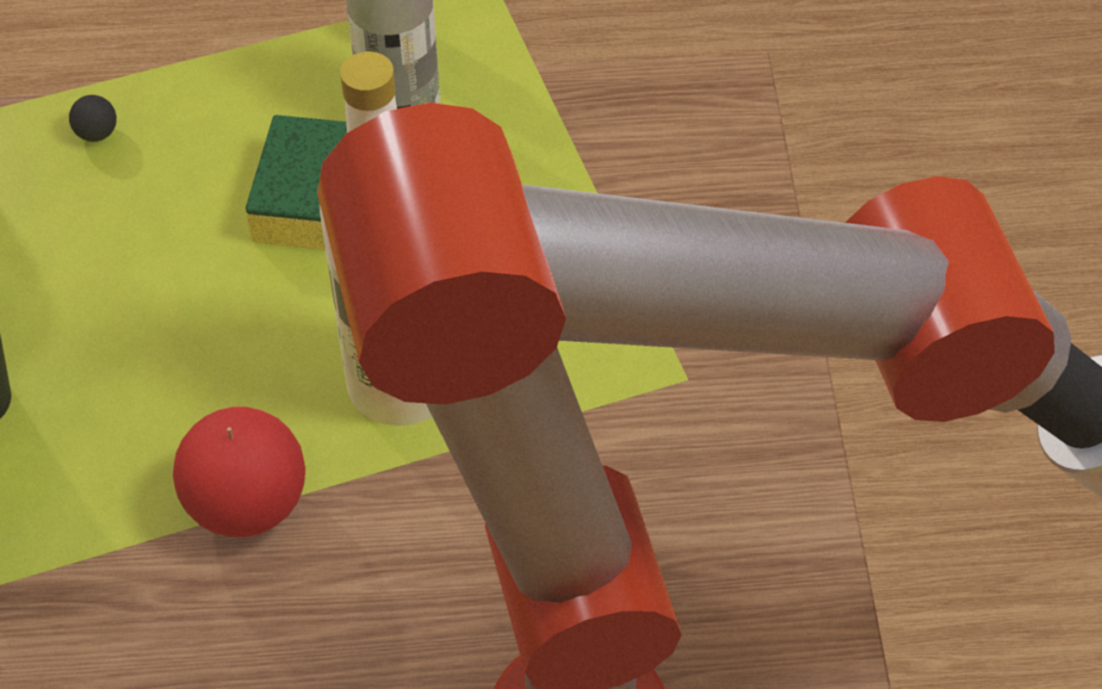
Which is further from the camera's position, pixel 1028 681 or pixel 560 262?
pixel 1028 681

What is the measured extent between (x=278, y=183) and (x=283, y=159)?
0.076 ft

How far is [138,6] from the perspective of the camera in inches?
113.59

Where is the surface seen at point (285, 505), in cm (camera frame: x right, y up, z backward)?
(-16.8, -10.2, -126.8)

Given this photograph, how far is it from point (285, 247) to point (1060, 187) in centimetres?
150.8

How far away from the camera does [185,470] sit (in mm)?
1256

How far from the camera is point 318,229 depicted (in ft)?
4.671

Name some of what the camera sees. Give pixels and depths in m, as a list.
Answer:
- ball [92,118]: 1.481 m

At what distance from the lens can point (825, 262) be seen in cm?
91.0

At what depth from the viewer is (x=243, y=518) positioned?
125.4 cm

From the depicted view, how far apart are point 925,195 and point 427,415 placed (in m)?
0.468

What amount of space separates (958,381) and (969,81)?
188.6 cm

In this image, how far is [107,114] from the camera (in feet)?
4.879

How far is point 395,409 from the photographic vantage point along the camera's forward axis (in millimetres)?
1338

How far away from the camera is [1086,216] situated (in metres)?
2.640

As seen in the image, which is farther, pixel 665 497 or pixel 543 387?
pixel 665 497

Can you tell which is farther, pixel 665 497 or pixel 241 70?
pixel 241 70

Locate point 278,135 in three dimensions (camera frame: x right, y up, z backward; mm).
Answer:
(-198, 152, -1459)
